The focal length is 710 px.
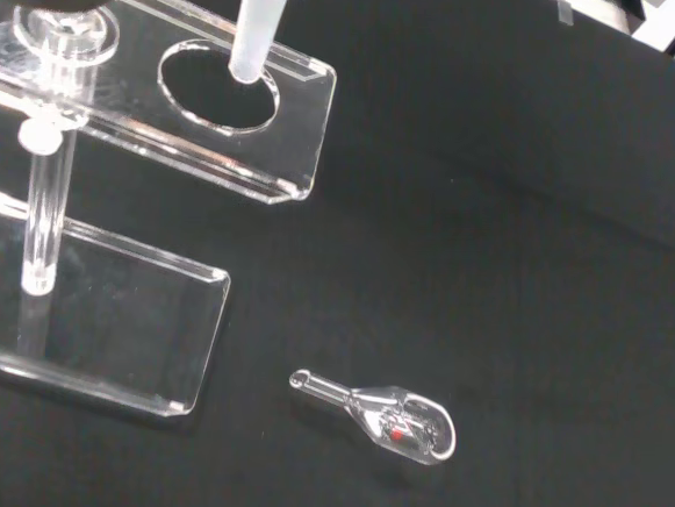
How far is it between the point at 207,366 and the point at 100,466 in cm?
7.9

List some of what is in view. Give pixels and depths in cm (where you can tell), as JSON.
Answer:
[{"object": "glass scoop", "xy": [382, 418]}, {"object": "stand", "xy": [285, 129], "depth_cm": 27.2}]

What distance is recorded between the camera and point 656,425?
1.737 ft

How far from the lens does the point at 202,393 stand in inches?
15.82

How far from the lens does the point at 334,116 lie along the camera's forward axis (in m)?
0.573

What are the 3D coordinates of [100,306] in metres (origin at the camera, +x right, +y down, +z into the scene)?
(-0.134, 0.030, 0.406)

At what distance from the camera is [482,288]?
534 millimetres

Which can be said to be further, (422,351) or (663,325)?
(663,325)

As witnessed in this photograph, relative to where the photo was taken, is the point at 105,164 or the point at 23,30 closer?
the point at 23,30

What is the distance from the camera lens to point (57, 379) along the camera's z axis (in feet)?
1.229

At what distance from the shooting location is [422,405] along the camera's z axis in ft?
1.415

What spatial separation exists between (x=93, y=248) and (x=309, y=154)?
207 millimetres

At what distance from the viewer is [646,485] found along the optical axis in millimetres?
494

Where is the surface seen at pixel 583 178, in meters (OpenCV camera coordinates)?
(0.230, -0.070, 0.664)

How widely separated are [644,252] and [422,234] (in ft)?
0.764

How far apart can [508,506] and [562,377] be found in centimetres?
11.7

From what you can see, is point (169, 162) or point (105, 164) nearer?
point (169, 162)

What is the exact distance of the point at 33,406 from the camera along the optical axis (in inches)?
14.30
